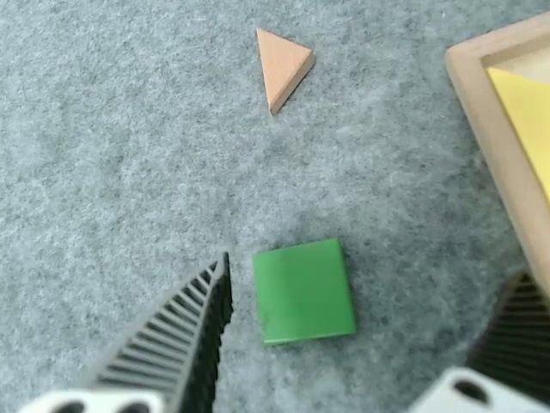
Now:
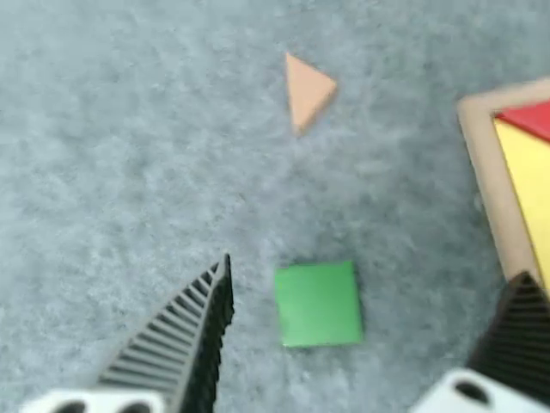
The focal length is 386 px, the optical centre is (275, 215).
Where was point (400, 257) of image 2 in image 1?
[395, 232]
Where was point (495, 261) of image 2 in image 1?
[506, 226]
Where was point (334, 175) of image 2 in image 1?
[316, 150]
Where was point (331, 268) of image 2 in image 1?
[314, 249]
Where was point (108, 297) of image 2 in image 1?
[81, 301]
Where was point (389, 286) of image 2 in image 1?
[384, 266]
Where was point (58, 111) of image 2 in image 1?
[38, 116]
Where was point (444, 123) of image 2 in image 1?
[433, 79]
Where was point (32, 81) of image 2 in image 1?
[16, 91]
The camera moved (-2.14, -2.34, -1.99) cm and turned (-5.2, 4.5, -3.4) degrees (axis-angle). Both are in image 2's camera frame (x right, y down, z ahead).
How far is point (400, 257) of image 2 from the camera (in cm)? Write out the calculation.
Same point in image 1: (395, 232)
Lens distortion: small
Corrected for the turn = (395, 232) rotated by (5.2, -4.5, 3.4) degrees = (362, 203)
Disparity in y = 203 − 257 = -54 px
Pixels from centre = 203 − 215 = -12 px
Depth = (focal length × move down − pixels from centre × move ahead) ÷ disparity = (386 × (-2.34) − (-12) × (-1.99)) ÷ (-54) = (-903.24 − 23.88) ÷ (-54) = -927.12 ÷ (-54) = 17.2 cm
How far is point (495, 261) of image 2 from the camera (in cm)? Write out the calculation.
Same point in image 1: (506, 226)
Lens distortion: small
Corrected for the turn = (506, 226) rotated by (5.2, -4.5, 3.4) degrees = (467, 203)
Disparity in y = 203 − 261 = -58 px
Pixels from centre = 203 − 215 = -12 px
Depth = (focal length × move down − pixels from centre × move ahead) ÷ disparity = (386 × (-2.34) − (-12) × (-1.99)) ÷ (-58) = (-903.24 − 23.88) ÷ (-58) = -927.12 ÷ (-58) = 16.0 cm
